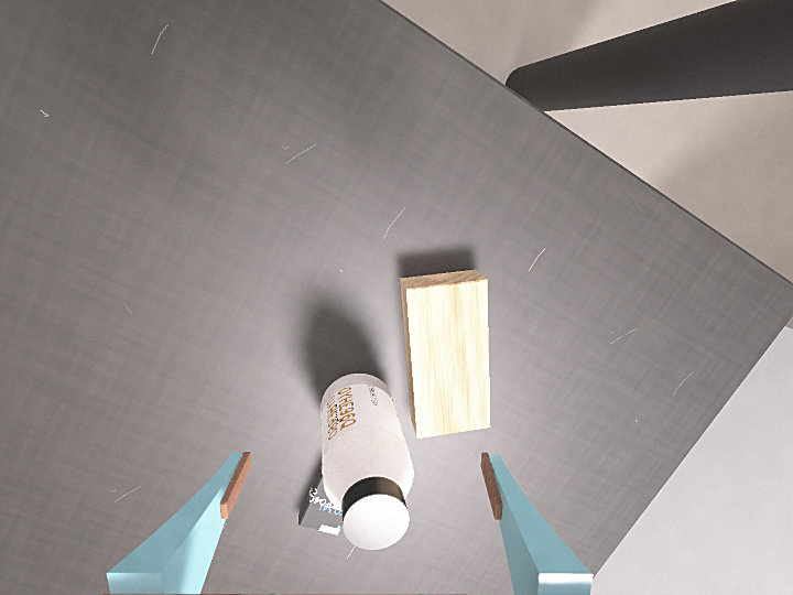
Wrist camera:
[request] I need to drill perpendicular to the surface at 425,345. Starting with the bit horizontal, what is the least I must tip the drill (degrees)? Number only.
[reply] 90
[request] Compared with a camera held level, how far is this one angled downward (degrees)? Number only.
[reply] 70
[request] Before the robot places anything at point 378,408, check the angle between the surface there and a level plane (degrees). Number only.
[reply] 90
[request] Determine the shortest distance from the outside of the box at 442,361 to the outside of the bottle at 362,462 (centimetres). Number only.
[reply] 1
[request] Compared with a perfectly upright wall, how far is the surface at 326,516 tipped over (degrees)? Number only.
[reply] 90
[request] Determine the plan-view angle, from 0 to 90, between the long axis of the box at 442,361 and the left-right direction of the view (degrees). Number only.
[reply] 86
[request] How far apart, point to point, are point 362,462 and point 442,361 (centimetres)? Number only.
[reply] 8
